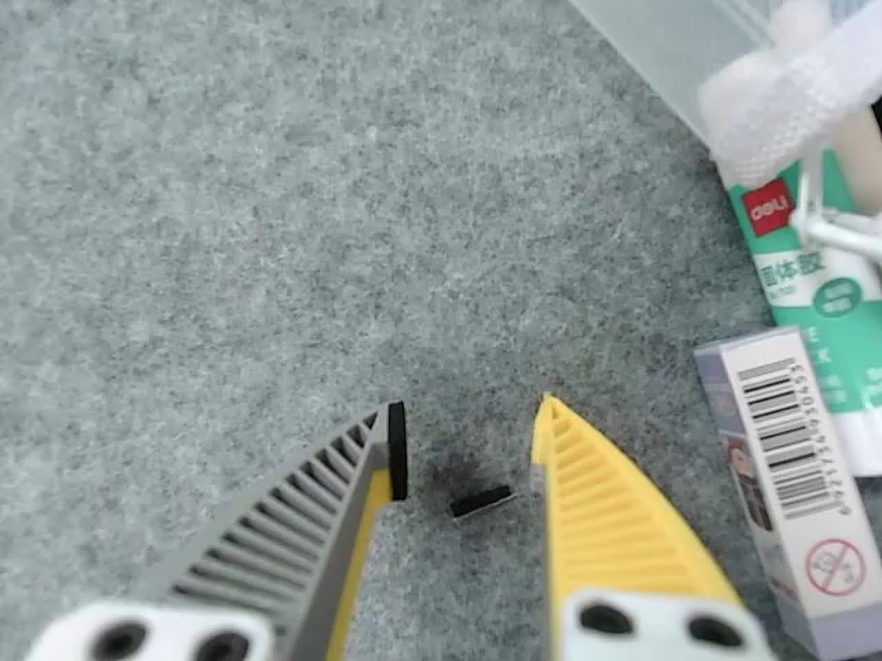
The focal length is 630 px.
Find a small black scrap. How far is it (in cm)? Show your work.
Pixel: (481, 503)
Endpoints: (452, 511), (510, 490)
Size in the image = sqrt((510 - 452)^2 + (511 - 490)^2) = 62 px
True size ≈ 1.3 cm
Distance from the camera = focal length * true size / size in the image = 630 * 1.3 / 62 = 13.2 cm
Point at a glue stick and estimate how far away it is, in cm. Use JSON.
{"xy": [806, 269], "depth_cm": 11.8}
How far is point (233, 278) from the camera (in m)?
0.14
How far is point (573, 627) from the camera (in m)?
0.07
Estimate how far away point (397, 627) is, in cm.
13.4
